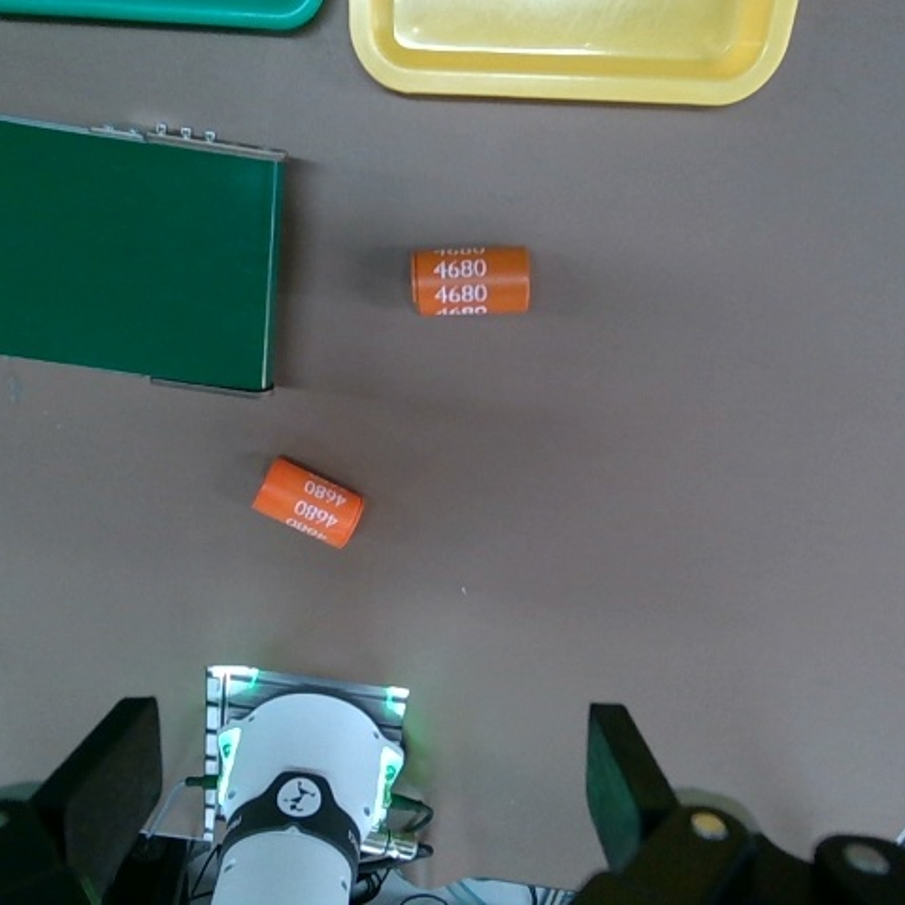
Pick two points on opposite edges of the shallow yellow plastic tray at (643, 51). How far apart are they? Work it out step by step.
Actual size ≈ 25.9 cm
Edge pixels: (357, 52), (783, 52)
Size in the image = 783 - 357 = 426 px
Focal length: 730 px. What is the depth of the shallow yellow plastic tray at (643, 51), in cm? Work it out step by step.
Distance from the camera = focal length × actual size / size in the image = 730 × 25.9 / 426 = 44.4 cm
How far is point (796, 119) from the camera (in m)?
0.480
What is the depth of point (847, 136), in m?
0.483
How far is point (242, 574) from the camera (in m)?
0.661
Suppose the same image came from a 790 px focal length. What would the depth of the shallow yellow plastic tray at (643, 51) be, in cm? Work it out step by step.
Distance from the camera = focal length × actual size / size in the image = 790 × 25.9 / 426 = 48.0 cm
